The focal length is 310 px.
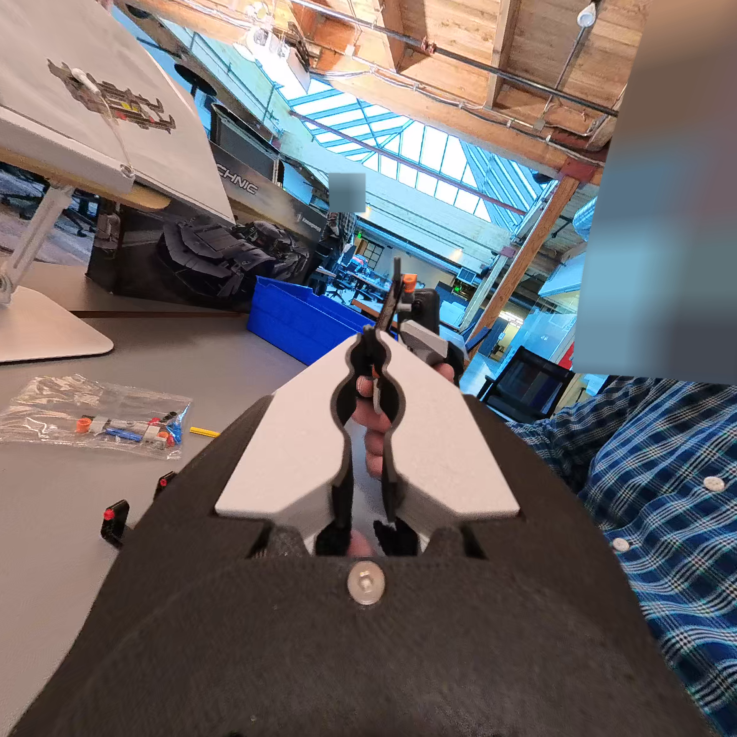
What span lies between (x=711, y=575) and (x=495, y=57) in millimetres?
4173

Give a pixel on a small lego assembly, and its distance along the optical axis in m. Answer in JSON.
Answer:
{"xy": [396, 292], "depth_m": 0.189}

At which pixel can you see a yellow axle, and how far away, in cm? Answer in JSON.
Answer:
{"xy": [204, 432], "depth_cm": 28.2}

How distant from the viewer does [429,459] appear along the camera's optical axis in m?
0.07

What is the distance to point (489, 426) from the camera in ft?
0.27

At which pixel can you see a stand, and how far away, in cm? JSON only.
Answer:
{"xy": [78, 158], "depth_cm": 24.9}

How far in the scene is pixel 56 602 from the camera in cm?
14.2

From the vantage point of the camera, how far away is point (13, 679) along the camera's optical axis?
4.65 inches

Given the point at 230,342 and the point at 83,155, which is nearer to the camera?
the point at 83,155

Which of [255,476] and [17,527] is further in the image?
[17,527]

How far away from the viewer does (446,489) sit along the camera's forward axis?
6.7cm

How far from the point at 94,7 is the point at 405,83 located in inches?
185.45

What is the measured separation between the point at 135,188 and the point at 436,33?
466.9 cm

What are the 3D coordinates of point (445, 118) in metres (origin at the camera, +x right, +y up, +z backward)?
(0.943, 3.061, -3.790)

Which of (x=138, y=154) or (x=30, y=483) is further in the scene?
(x=138, y=154)

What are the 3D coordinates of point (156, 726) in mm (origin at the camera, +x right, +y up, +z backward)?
(-25, -42, -37)

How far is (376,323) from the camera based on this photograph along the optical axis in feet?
0.58

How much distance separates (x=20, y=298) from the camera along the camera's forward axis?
1.111 ft

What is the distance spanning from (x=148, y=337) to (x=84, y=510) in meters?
0.27

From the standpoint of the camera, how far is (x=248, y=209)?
55.9 cm
